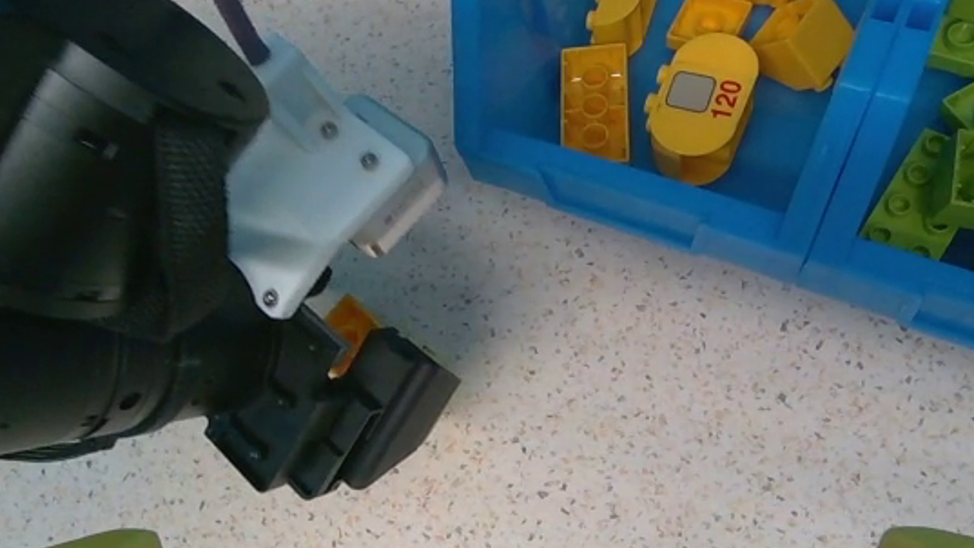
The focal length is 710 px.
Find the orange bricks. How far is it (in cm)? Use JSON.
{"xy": [704, 95], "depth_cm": 31.3}
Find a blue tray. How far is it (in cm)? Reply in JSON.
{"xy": [650, 195], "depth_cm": 28.4}
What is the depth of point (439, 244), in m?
0.36
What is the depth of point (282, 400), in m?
0.24
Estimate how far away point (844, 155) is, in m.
0.23
